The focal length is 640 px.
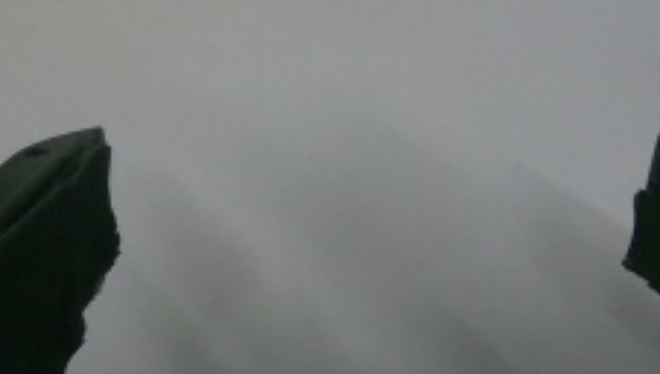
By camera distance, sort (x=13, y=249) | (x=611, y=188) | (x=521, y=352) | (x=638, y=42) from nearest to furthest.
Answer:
(x=13, y=249) → (x=521, y=352) → (x=611, y=188) → (x=638, y=42)

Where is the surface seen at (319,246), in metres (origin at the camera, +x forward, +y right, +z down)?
(0.143, -0.002, 0.013)

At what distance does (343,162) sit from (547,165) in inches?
1.93

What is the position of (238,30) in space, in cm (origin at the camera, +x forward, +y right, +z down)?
(18.1, -2.7, -4.6)

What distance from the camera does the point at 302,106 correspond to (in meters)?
0.165

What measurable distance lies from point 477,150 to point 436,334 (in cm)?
4.8

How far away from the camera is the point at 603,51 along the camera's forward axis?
0.174 metres

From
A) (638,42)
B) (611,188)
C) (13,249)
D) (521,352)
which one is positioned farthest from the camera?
(638,42)

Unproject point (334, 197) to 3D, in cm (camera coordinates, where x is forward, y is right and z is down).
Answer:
(15.0, 0.1, 0.2)

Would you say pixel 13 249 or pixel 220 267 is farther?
pixel 220 267

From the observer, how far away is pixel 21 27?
0.603 feet

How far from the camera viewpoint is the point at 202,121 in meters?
0.163

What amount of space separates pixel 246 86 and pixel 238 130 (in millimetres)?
15

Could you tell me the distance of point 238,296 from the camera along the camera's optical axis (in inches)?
5.40

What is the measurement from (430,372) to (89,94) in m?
0.112

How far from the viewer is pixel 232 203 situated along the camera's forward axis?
15.0cm

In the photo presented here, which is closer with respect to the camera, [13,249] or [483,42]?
[13,249]

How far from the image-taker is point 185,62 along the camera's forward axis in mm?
175

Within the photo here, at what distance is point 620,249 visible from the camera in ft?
0.464

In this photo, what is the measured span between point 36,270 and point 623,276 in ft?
0.382

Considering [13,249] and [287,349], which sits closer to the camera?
[13,249]

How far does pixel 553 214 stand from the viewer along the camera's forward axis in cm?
14.7

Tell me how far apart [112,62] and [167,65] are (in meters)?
0.016
